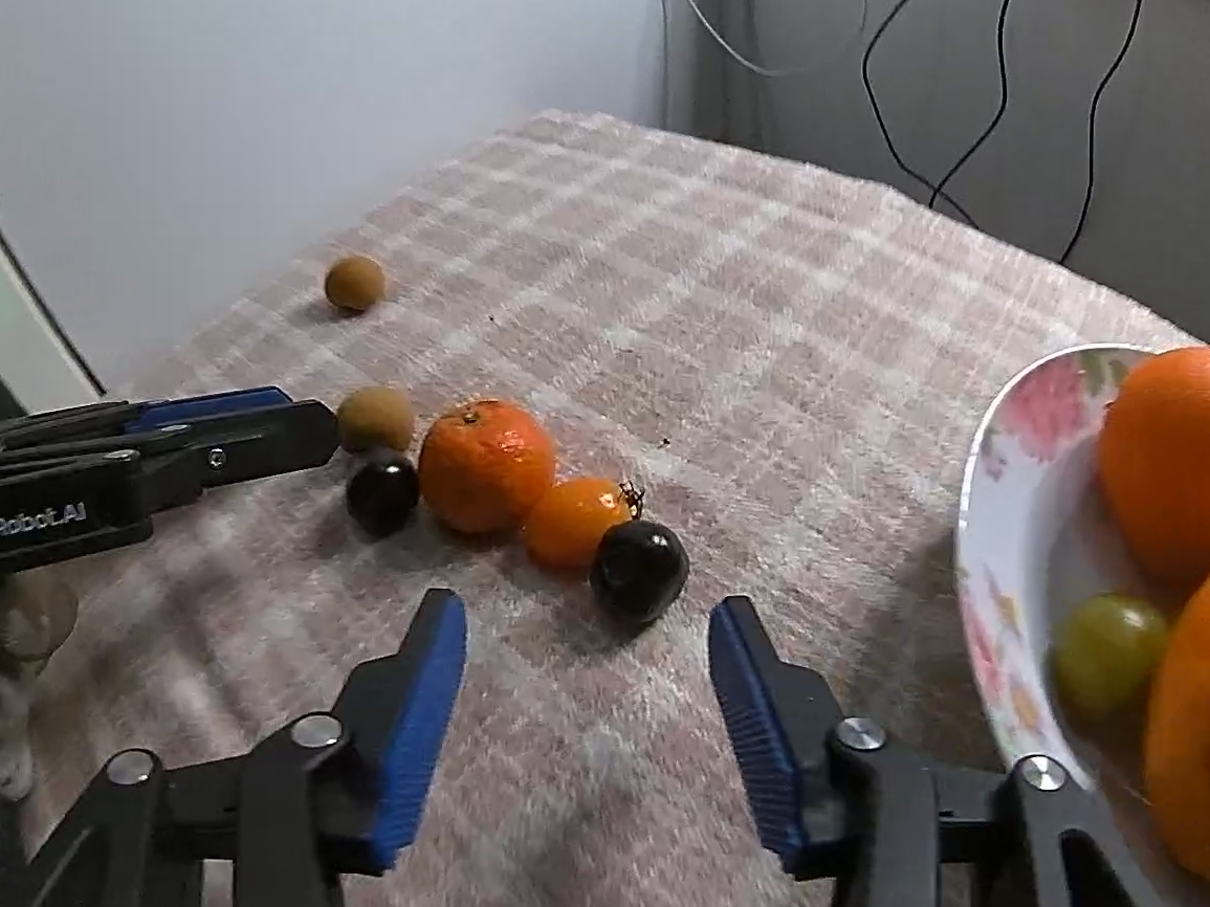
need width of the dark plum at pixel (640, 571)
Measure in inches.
approximately 0.9 in
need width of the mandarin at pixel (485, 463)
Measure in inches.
approximately 1.4 in
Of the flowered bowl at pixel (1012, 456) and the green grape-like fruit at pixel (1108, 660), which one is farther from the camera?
the flowered bowl
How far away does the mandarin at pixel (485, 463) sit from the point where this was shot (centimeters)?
approximately 17.2 cm
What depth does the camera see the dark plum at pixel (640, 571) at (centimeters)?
approximately 15.1 cm
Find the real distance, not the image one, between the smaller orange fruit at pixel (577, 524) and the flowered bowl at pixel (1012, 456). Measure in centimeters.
approximately 11.9 cm
